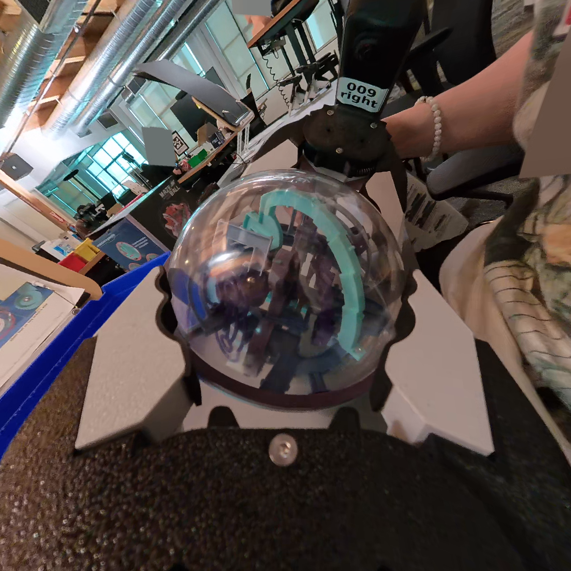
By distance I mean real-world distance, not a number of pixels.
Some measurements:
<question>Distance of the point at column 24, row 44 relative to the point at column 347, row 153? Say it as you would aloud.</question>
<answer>Four hundred ninety-three centimetres.</answer>
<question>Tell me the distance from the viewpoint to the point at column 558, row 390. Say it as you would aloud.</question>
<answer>Fourteen centimetres.</answer>
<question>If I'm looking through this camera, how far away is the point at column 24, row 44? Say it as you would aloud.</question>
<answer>Two hundred eighty-four centimetres.</answer>
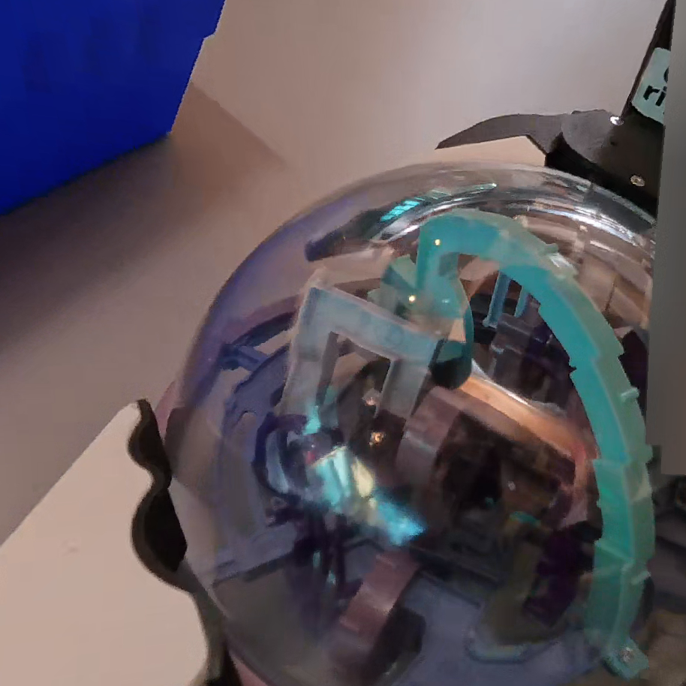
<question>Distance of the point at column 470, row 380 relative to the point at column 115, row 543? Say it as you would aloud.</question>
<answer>Six centimetres.</answer>
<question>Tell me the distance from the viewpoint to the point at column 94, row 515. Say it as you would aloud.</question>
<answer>Ten centimetres.</answer>
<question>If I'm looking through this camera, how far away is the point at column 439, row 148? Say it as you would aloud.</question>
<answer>Twenty-three centimetres.</answer>
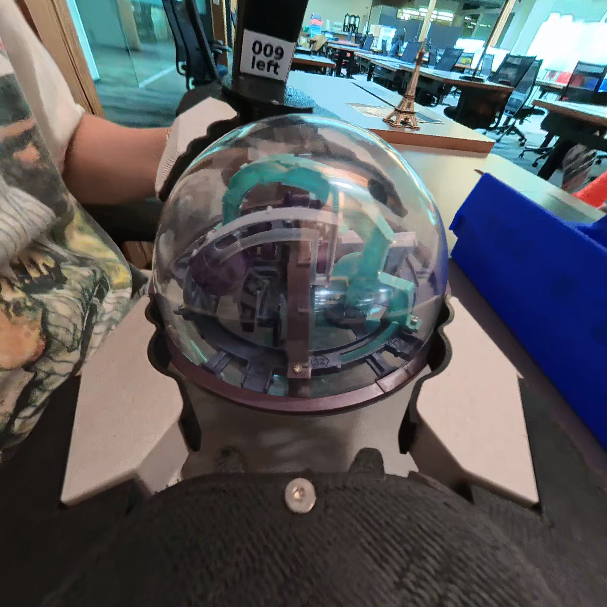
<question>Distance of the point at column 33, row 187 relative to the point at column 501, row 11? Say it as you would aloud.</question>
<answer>Five hundred ninety-four centimetres.</answer>
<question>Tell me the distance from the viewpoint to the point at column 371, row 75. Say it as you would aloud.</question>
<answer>Four hundred eighty-two centimetres.</answer>
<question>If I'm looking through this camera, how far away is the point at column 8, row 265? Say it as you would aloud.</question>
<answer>Eighteen centimetres.</answer>
